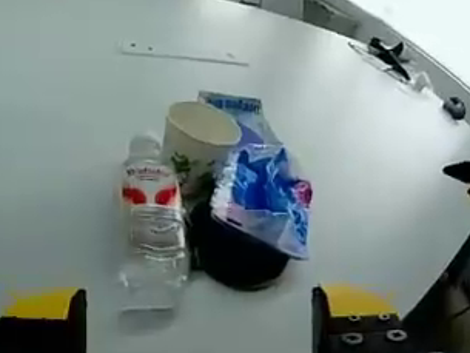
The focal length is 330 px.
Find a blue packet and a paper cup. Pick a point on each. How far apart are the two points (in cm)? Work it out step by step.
Blue packet: at (259, 198), depth ~ 30.7 cm
Paper cup: at (205, 150), depth ~ 29.0 cm
Offset across the image ~ 6.9 cm
Depth offset = 30.7 - 29.0 = 1.7 cm
Straight-line distance = sqrt(offset across the image**2 + depth offset**2) = sqrt(6.9**2 + 1.7**2) = 7.1 cm
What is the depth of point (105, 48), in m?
0.544
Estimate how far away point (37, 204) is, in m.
0.269
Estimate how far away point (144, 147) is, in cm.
32.0
